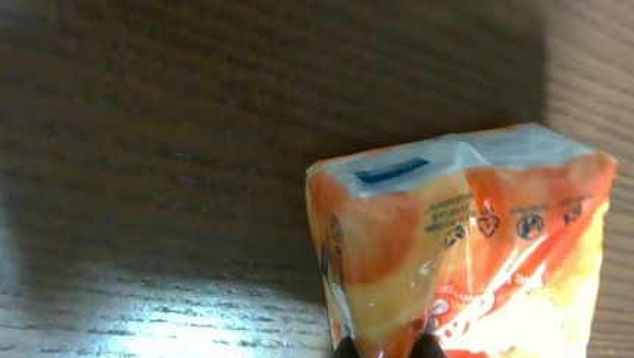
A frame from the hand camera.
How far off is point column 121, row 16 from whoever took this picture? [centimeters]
7.8 cm
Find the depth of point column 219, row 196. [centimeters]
9.1 cm
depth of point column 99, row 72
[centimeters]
7.9 cm
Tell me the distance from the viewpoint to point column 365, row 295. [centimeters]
7.5 cm
